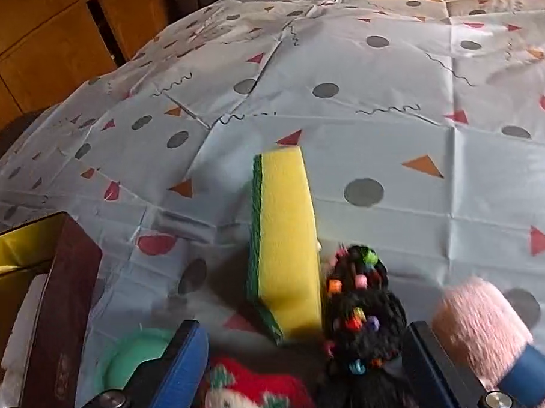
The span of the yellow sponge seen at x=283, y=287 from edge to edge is 33 mm.
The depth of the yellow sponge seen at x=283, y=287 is 168 mm.
